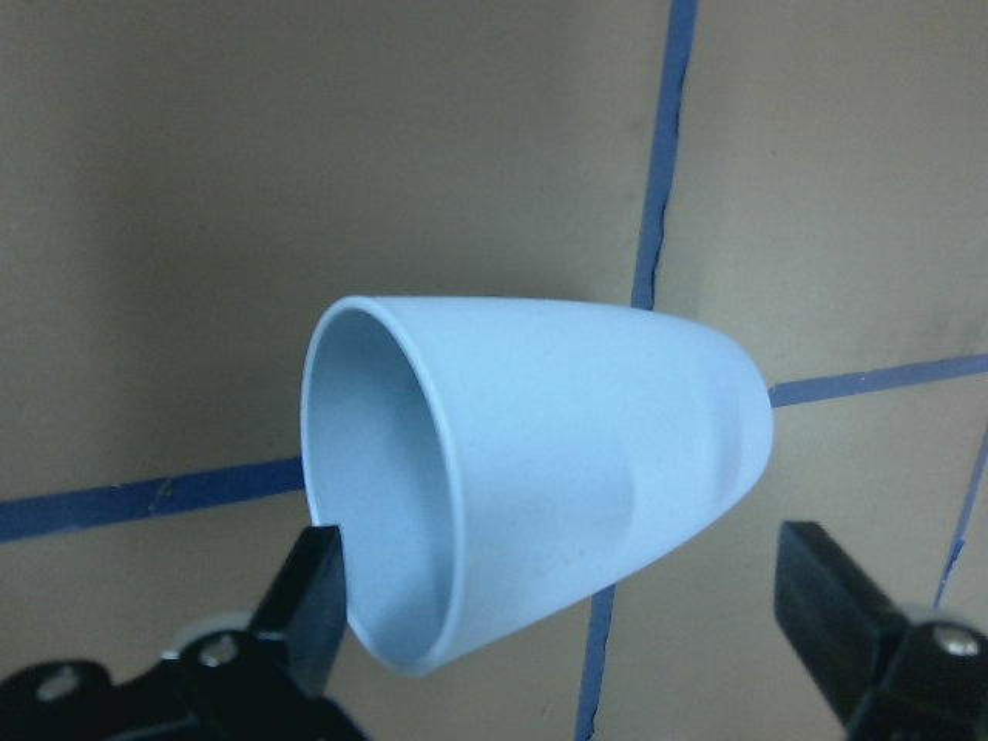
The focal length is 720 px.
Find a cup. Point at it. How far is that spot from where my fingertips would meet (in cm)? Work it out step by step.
Where the fingertips would meet: pixel (558, 543), depth ~ 15.9 cm
Cup: pixel (510, 454), depth ~ 13.1 cm
Forward = object depth - fingertip depth = 13.1 - 15.9 = -2.8 cm
Right of the fingertips ~ -1.1 cm
Down from the fingertips ~ -2.3 cm
Total distance = sqrt(forward**2 + right**2 + down**2) = sqrt((-2.8)**2 + (-1.1)**2 + (-2.3)**2) = 3.8 cm
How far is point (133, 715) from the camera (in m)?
0.10
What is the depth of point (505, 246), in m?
0.20
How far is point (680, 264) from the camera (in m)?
0.24
